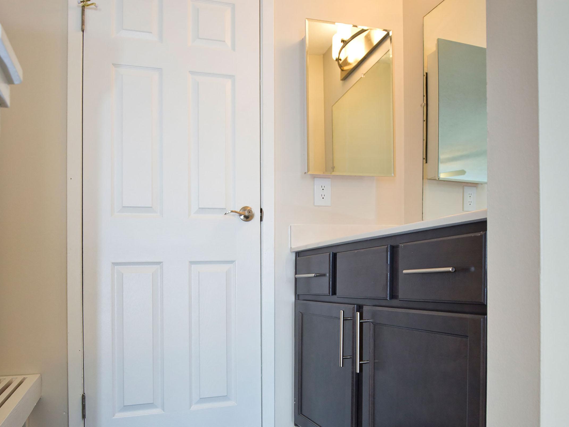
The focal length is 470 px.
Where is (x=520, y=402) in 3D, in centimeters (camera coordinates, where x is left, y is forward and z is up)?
(-32, 65, -26)

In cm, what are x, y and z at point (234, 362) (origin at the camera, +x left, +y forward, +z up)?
(20, 192, -61)

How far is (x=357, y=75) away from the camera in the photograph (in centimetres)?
208

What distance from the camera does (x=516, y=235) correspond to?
67 cm

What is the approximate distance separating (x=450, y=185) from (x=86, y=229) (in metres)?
1.40

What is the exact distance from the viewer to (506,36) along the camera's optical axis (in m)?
0.70

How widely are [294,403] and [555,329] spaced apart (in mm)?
1495

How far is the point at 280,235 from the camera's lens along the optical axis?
2010mm

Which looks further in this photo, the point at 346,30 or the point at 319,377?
the point at 346,30

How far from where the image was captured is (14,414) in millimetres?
1380

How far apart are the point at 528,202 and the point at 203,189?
1435 millimetres

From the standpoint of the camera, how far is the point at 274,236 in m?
1.99

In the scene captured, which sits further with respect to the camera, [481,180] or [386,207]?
[386,207]

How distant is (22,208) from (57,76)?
518mm

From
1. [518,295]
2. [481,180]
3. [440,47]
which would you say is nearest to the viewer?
[518,295]

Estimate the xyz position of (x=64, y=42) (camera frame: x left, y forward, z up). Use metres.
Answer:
(0.84, 1.81, 0.65)

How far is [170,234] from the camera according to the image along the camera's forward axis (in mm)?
1873

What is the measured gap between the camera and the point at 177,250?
187 cm

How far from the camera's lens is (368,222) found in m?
2.13

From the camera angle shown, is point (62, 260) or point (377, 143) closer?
point (62, 260)

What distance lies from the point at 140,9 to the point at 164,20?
99mm

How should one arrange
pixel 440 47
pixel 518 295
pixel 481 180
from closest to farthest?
pixel 518 295, pixel 481 180, pixel 440 47

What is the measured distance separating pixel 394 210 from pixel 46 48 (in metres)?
1.58
